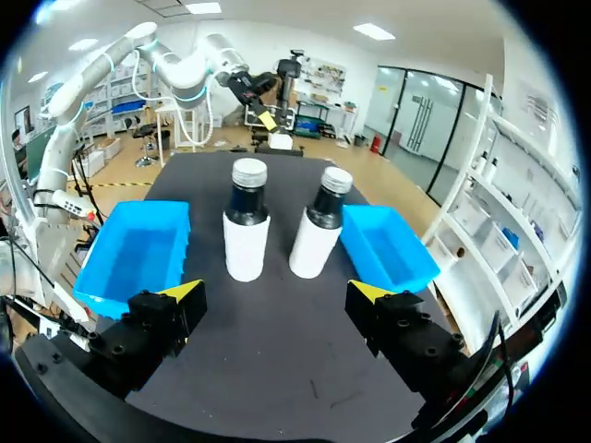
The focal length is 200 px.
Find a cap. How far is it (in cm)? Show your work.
Position in the image: (249, 171)
Endpoints: (232, 173), (266, 173)
Apparent span = 266 - 232 = 34 px
Actual span ≈ 3.9 cm
Depth = focal length × actual span / apparent span = 200 × 3.9 / 34 = 22.9 cm
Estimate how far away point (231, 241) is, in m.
0.262
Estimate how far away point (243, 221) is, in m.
0.237
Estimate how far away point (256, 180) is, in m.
0.214
